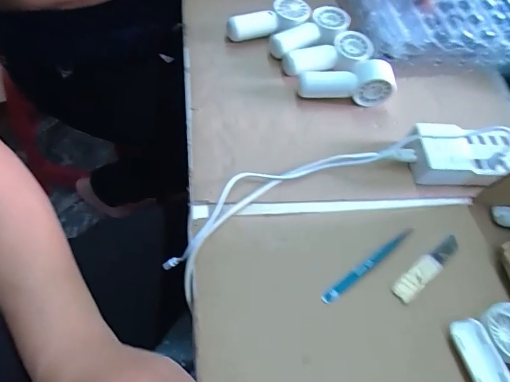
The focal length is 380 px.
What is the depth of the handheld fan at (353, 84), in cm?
45.0
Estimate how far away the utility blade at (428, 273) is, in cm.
36.8
